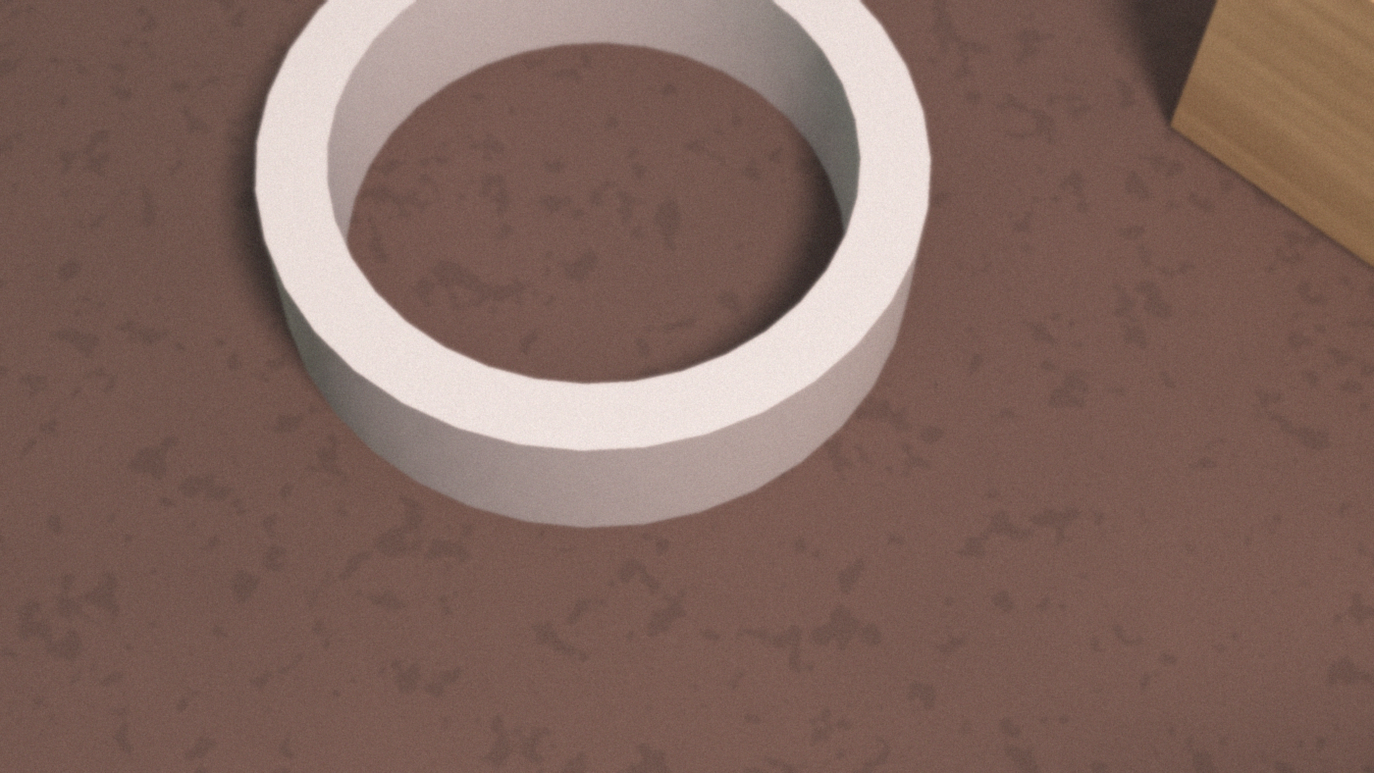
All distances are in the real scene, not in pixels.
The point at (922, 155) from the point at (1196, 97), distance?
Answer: ~5.1cm
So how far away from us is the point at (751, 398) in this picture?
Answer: ~28.6cm
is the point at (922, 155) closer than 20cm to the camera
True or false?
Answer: False
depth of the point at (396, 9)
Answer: ~31.6cm
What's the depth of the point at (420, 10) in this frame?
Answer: ~32.0cm
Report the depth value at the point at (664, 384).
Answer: ~28.7cm
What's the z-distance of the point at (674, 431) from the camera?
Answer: ~28.3cm
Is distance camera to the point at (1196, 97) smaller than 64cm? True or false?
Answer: True
